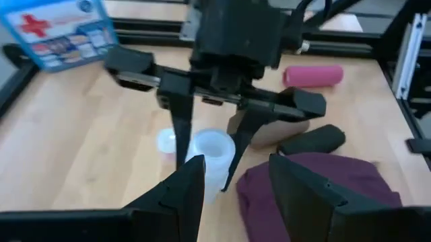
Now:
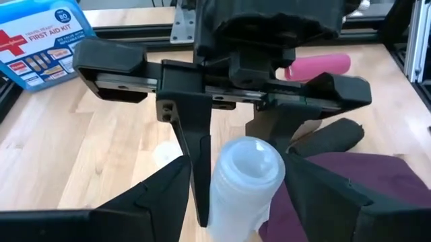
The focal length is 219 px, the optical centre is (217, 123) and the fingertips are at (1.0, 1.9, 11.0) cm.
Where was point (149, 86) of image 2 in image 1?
[154, 82]
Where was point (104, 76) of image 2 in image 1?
[123, 72]
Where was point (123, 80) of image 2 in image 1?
[136, 76]
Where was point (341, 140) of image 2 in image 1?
[325, 143]
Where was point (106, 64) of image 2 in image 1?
[125, 66]
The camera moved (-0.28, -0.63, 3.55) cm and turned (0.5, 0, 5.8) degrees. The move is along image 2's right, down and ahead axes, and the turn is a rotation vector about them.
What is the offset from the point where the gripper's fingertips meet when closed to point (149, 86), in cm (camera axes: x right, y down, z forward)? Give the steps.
Match in image 1: (154, 82)
Lens distortion: small
Without the rotation = (154, 82) rotated by (-0.5, 0, -5.8) degrees = (150, 91)
Disparity in y = 91 − 86 = 5 px, too small to triangulate
Estimated depth ≈ 12.3 cm
Right of the camera = (x − centre x) × depth ÷ focal length = (149 − 217) × 12.3 ÷ 219 = -3.8 cm
Down from the camera = (y − centre y) × depth ÷ focal length = (86 − 123) × 12.3 ÷ 219 = -2.1 cm
Offset = (right, down, depth) − fingertips = (-3.8, -2.1, 12.3) − (1.0, 1.9, 11.0) = (-4.8, -4.0, 1.3) cm
Would closing now pinch that exact spot? no
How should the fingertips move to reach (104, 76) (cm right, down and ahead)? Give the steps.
Match in image 1: (123, 72)
Lens distortion: too large to triangulate
Estimated depth ≈ 11.7 cm
Right of the camera = (x − centre x) × depth ÷ focal length = (104 − 217) × 11.7 ÷ 219 = -6.0 cm
Down from the camera = (y − centre y) × depth ÷ focal length = (76 − 123) × 11.7 ÷ 219 = -2.5 cm
Offset = (right, down, depth) − fingertips = (-6.0, -2.5, 11.7) − (1.0, 1.9, 11.0) = (-7.0, -4.4, 0.7) cm
Would closing now pinch that exact spot? no
